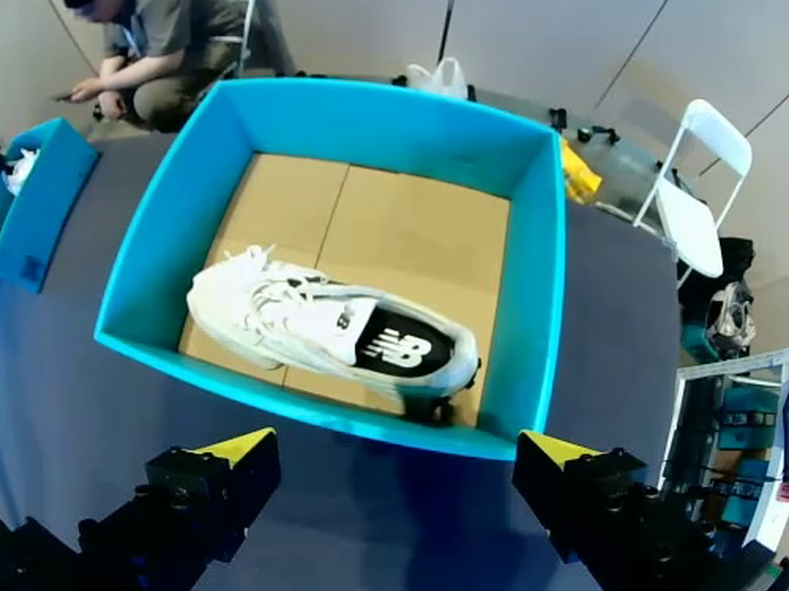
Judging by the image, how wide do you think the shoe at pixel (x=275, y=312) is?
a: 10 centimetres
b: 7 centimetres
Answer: b
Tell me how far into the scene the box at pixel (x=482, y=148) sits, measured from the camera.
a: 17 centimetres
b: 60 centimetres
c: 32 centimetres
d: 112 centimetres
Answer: c
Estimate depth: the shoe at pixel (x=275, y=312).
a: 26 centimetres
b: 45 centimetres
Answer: a
